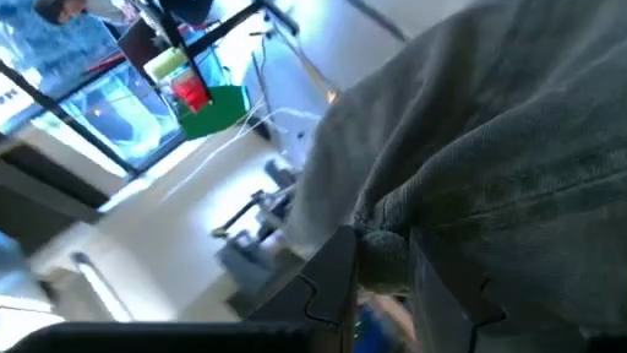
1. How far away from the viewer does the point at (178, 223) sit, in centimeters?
Roughly 417.5 cm from the viewpoint.
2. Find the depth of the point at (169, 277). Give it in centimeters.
Looks like 399.0 cm.
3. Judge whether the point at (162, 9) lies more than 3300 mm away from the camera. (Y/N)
N
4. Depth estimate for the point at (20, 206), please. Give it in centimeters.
I'd say 386.1 cm.
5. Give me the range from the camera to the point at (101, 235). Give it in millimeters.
Looks like 4176 mm.
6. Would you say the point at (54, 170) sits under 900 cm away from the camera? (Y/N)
Y
